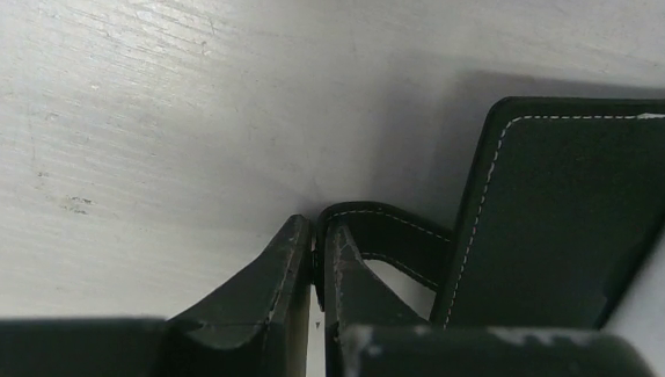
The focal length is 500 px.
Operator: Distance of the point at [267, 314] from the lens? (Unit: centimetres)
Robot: 7.9 centimetres
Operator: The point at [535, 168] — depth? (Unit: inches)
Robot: 5.1 inches
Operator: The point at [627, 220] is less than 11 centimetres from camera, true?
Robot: no
